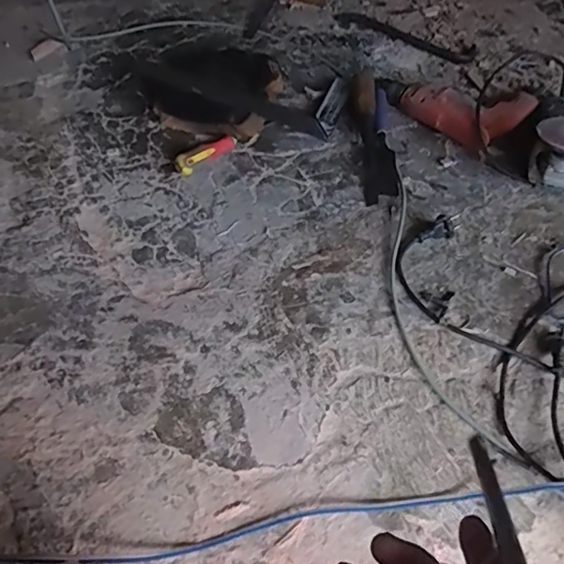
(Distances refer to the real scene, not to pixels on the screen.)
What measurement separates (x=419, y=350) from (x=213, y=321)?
9.94 inches

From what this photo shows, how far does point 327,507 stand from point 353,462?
5.5 cm

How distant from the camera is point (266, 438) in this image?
1.888ft

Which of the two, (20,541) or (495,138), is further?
(495,138)

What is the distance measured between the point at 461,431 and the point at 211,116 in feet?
2.008

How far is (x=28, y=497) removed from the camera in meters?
0.524

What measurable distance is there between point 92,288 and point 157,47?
23.10 inches

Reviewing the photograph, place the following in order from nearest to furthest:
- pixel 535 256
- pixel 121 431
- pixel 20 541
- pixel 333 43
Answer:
pixel 20 541, pixel 121 431, pixel 535 256, pixel 333 43

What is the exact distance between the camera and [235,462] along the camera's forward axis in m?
0.557

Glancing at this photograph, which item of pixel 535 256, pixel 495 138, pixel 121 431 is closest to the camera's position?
pixel 121 431

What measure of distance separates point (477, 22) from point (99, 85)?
82.8 cm

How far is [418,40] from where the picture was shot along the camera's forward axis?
1.149 metres

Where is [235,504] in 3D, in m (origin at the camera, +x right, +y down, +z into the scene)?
(-0.046, 0.218, 0.534)

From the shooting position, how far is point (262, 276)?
713mm

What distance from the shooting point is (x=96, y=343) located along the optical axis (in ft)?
2.080

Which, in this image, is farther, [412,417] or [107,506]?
[412,417]

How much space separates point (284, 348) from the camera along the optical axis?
0.645m

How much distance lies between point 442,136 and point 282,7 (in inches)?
20.08

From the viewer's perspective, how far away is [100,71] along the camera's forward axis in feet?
3.259

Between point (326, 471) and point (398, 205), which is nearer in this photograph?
point (326, 471)

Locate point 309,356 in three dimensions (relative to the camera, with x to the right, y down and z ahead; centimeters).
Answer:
(3.2, 8.7, 63.9)

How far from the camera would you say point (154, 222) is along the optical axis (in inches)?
30.58

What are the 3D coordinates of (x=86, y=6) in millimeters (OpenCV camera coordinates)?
(-425, -598, 1184)
